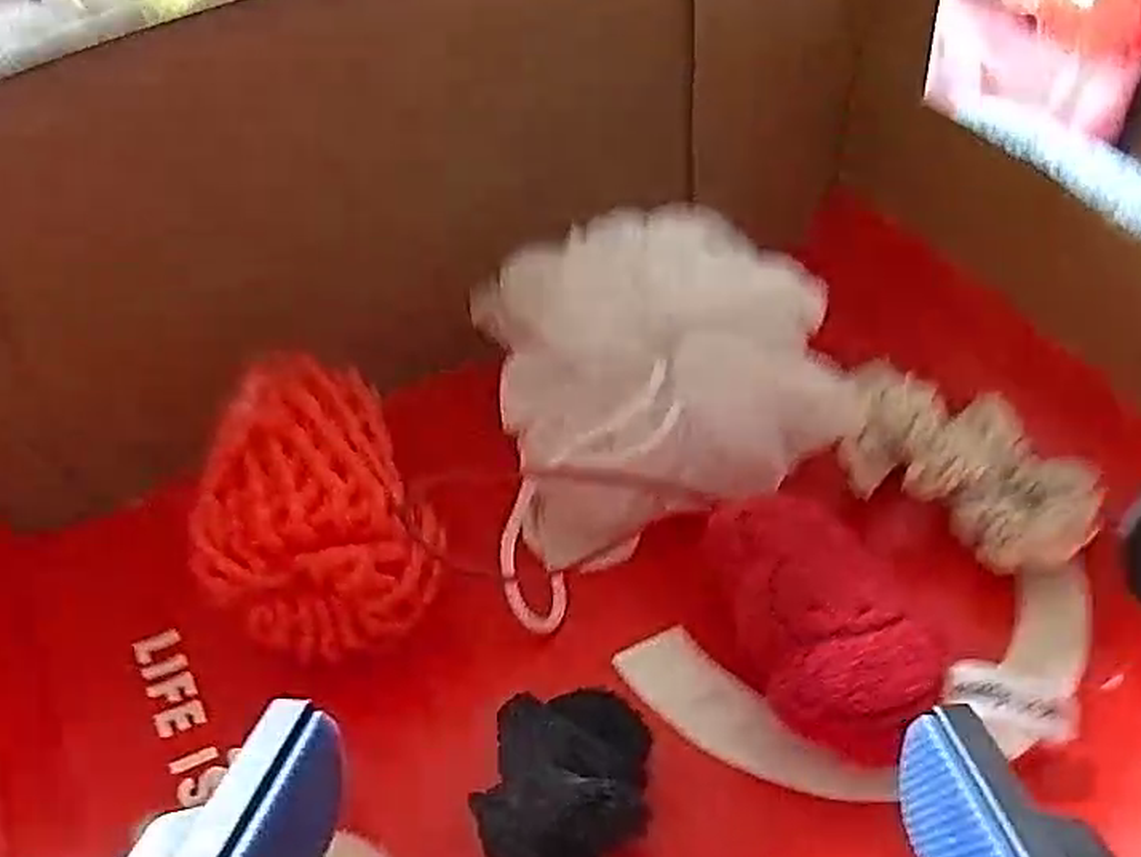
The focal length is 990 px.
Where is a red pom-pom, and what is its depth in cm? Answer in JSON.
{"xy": [842, 659], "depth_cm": 20.7}
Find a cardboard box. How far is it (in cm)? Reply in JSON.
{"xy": [16, 291], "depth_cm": 21.6}
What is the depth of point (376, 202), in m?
0.26
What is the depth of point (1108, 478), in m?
0.27
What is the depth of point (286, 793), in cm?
9.7
